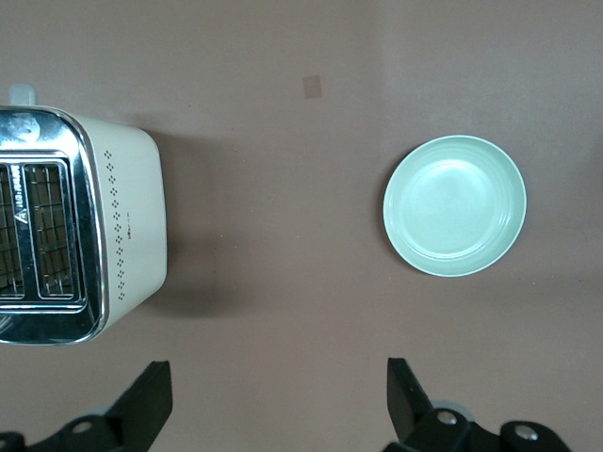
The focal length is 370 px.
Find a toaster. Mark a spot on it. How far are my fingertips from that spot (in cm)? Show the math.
Where the fingertips would meet: at (281, 368), depth: about 16.4 cm
Toaster: at (85, 244), depth: about 36.8 cm
Ahead = object depth - fingertip depth = 36.8 - 16.4 = 20.4 cm
Right of the fingertips: about -21.2 cm
Down from the fingertips: about -4.8 cm
Straight-line distance = sqrt(ahead^2 + right^2 + down^2) = sqrt(20.4^2 + (-21.2)^2 + (-4.8)^2) = 29.8 cm
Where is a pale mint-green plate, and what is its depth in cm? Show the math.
Position in the image: (455, 195)
Opposite edges: (383, 206), (526, 206)
Size in pixels = 526 - 383 = 143 px
Physical size: about 19.9 cm
Distance from the camera = focal length * physical size / size in pixels = 370 * 19.9 / 143 = 51.5 cm
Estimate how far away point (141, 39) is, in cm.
50.5
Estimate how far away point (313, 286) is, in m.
0.56
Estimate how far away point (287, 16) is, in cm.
49.5
